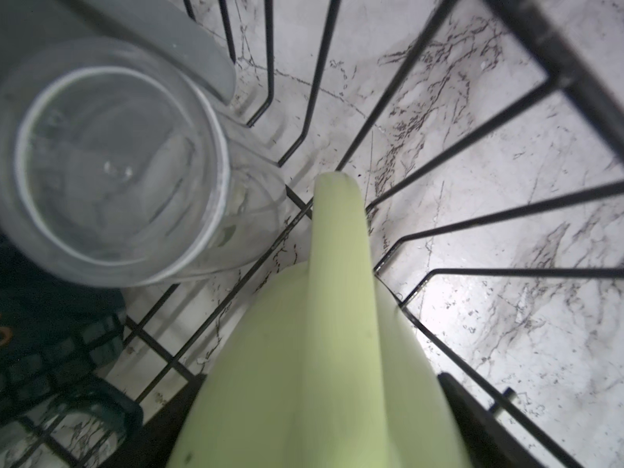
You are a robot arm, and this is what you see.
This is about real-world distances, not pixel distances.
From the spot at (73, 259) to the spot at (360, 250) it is 0.07 m.
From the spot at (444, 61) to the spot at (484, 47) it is 0.03 m.
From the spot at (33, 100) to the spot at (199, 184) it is 0.04 m.
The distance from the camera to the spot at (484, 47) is 0.16 m.
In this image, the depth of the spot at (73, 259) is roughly 0.07 m.
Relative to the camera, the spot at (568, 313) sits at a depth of 0.17 m.
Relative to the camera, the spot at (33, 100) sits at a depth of 0.06 m.
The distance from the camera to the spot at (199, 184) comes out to 0.07 m.
